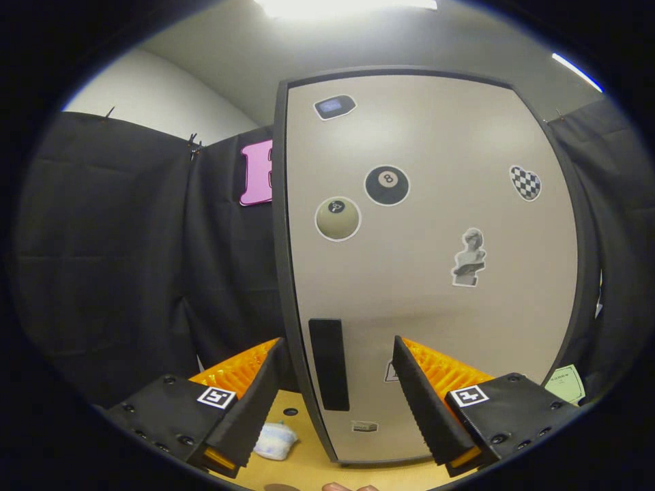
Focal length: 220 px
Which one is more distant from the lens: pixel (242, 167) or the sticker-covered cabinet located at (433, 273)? Pixel (242, 167).
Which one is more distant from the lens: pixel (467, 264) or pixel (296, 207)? Pixel (296, 207).
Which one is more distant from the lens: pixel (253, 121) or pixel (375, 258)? Pixel (253, 121).
